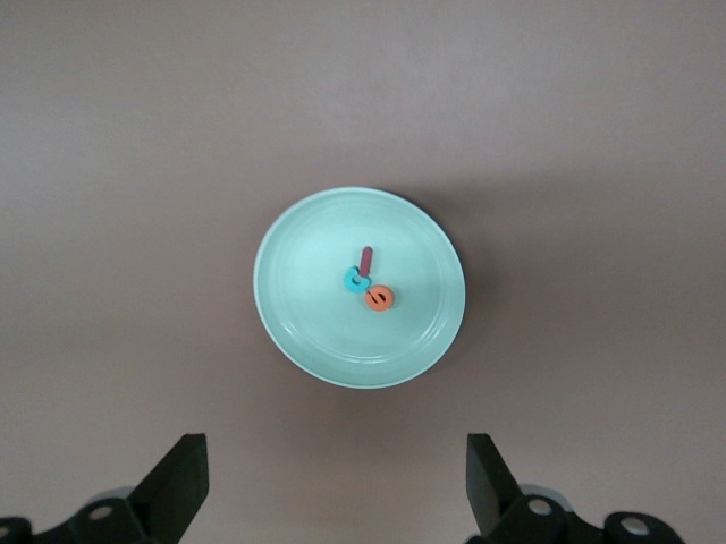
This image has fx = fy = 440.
Question: will need to grip the green plate seen at (348, 345), how wide is it
Reply in plain English.
Answer: 19.4 centimeters wide.

Question: How far is the green plate seen at (348, 345) from where the picture was taken? Reply in plain English.
Answer: Around 43.8 centimeters.

